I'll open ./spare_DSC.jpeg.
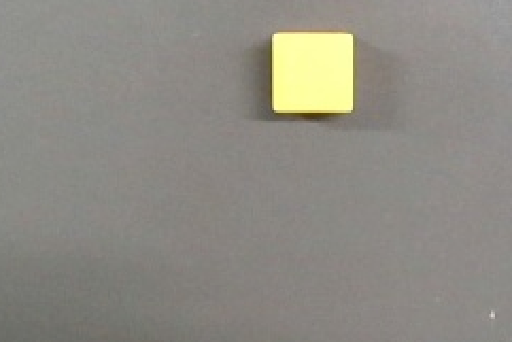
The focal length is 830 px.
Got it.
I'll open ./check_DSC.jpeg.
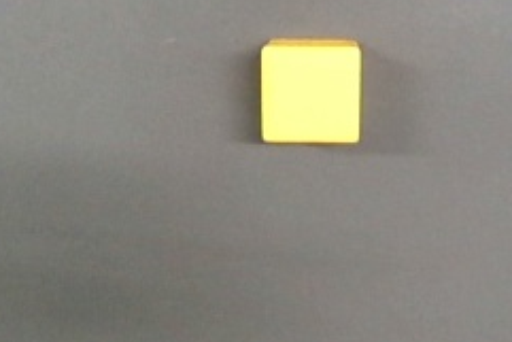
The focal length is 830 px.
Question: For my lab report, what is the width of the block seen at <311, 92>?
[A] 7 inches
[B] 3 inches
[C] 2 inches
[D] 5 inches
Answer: [C] 2 inches

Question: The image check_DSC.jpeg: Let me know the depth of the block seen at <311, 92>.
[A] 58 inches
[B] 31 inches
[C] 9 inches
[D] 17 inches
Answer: [D] 17 inches

